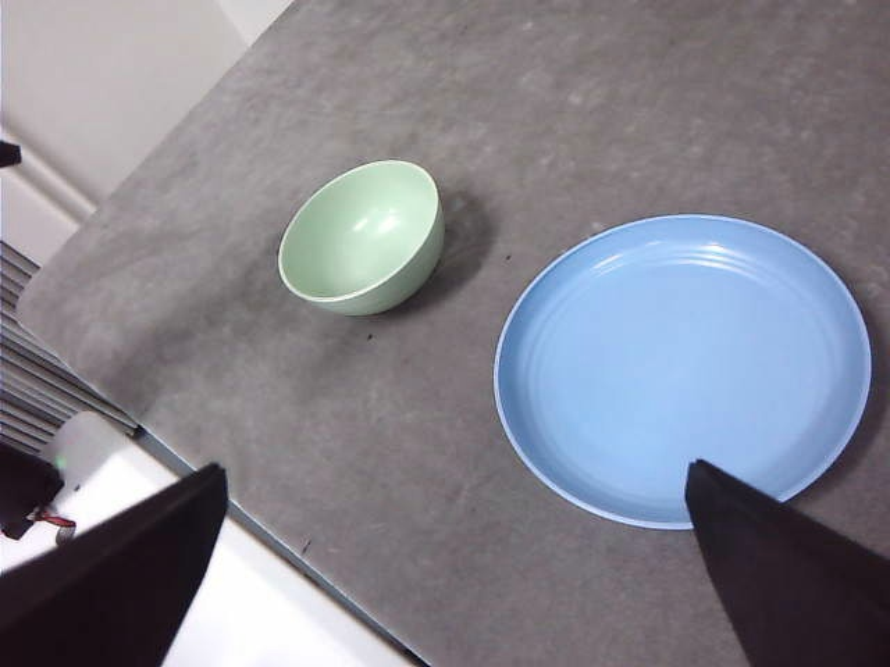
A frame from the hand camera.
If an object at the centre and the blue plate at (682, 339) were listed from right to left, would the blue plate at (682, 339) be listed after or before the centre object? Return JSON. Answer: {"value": "before"}
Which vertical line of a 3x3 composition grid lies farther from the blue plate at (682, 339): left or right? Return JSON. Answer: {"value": "left"}
